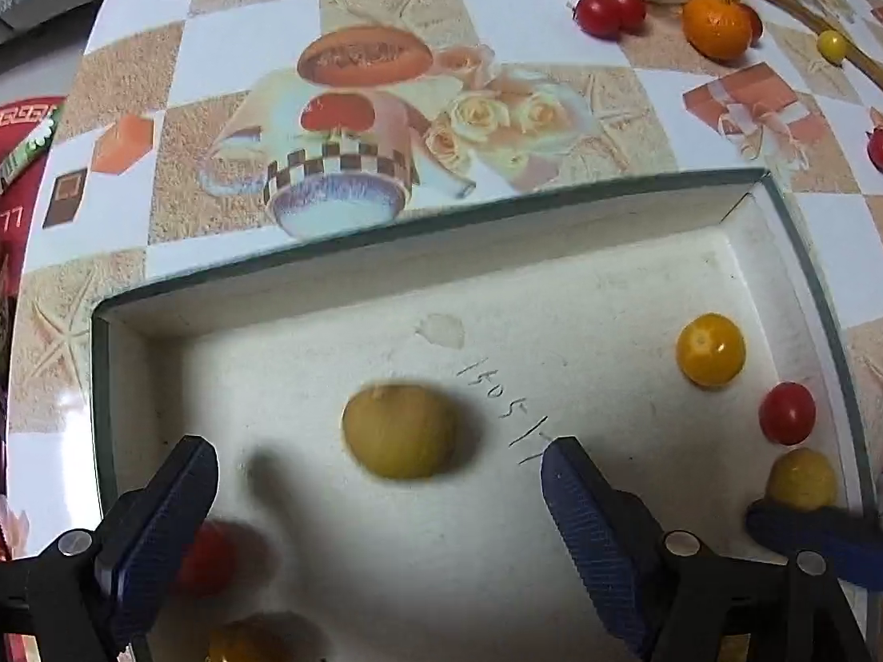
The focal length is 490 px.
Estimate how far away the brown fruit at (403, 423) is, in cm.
11.6
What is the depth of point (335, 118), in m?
0.170
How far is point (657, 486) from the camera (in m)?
0.121
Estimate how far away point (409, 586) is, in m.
0.117
